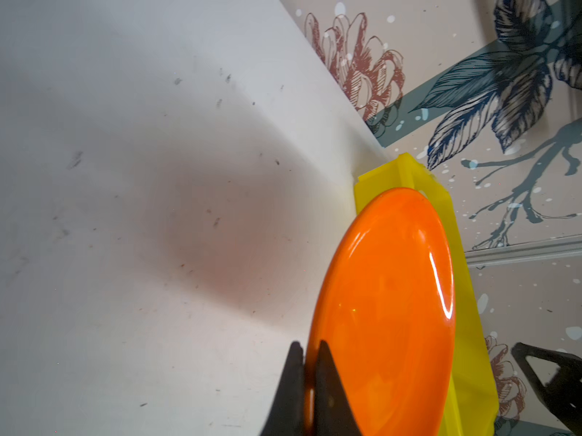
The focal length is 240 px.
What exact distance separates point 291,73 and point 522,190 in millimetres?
649

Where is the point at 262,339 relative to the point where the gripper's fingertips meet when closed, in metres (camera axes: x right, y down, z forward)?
(-0.030, 0.054, 0.131)

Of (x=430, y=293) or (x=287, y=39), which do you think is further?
(x=287, y=39)

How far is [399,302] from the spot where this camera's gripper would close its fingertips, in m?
0.085

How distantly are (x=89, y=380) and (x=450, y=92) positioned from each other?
607mm

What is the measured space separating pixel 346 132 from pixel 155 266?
0.371m

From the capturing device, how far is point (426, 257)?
16.3 cm

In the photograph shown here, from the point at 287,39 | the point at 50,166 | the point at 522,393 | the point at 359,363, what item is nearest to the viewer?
the point at 359,363

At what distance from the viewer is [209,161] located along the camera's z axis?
0.753ft

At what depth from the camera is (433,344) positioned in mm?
156

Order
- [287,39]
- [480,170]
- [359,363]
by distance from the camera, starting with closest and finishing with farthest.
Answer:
[359,363] < [287,39] < [480,170]

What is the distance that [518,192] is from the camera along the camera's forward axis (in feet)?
1.954

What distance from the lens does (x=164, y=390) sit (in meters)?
0.168

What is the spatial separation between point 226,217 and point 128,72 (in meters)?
0.129

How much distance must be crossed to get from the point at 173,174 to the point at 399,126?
494 millimetres

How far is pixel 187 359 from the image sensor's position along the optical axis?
18.1 cm

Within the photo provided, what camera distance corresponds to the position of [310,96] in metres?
0.382

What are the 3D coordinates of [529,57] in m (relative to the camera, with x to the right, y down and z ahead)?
(0.400, -0.252, 0.379)

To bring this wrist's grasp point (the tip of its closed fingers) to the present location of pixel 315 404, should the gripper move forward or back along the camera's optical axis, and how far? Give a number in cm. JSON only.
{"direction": "back", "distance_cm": 2.5}

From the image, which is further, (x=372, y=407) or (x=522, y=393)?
(x=522, y=393)

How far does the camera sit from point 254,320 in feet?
0.738

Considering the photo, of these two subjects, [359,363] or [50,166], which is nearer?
[359,363]

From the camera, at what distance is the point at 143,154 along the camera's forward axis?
0.192 metres

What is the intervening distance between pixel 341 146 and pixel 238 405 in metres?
0.356

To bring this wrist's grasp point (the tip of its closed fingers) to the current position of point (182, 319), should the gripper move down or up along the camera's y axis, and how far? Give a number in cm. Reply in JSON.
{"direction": "down", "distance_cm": 2.0}

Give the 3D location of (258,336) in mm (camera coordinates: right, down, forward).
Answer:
(-28, 99, 224)

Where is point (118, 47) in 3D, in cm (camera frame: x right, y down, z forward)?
(-13.3, -12.4, 19.7)
